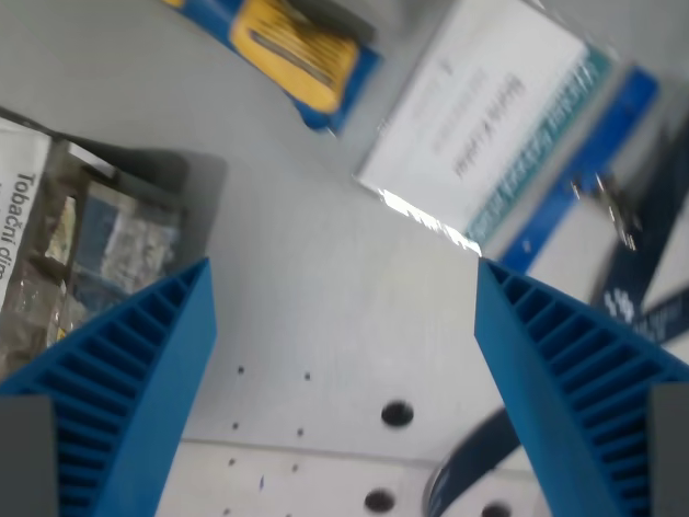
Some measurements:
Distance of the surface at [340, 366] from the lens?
It's about 354 millimetres away.

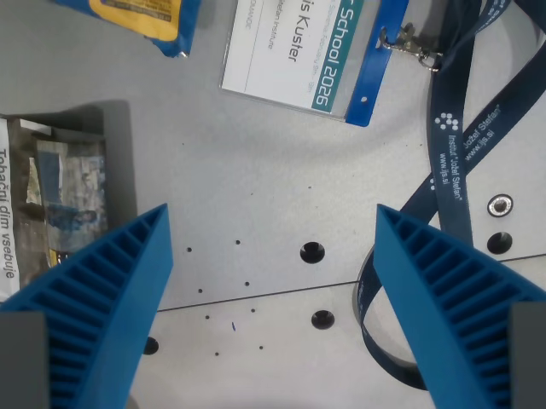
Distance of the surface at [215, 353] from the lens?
It's about 415 millimetres away.

